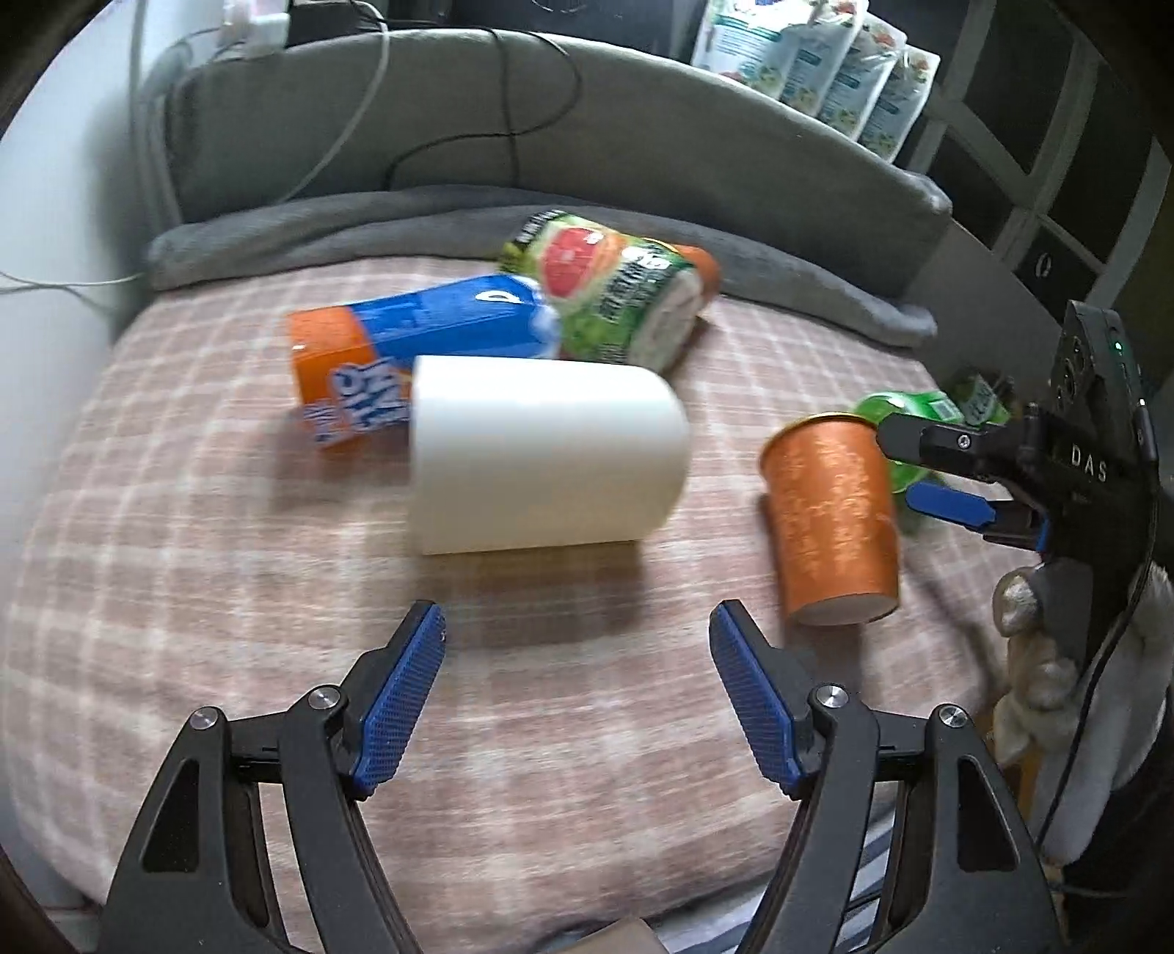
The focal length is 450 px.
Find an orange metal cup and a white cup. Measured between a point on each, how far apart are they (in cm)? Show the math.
Orange metal cup: pixel (825, 468), depth ≈ 16.8 cm
White cup: pixel (527, 452), depth ≈ 13.2 cm
Difference in the image plane ≈ 11.8 cm
Depth difference = 16.8 − 13.2 = 3.6 cm
Total distance = √(difference in the image plane² + depth difference²) = √(11.8² + 3.6²) = 12.3 cm
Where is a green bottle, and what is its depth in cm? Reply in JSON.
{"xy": [931, 405], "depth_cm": 23.7}
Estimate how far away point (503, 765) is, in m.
0.129
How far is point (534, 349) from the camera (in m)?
0.189
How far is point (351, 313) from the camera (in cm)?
15.8
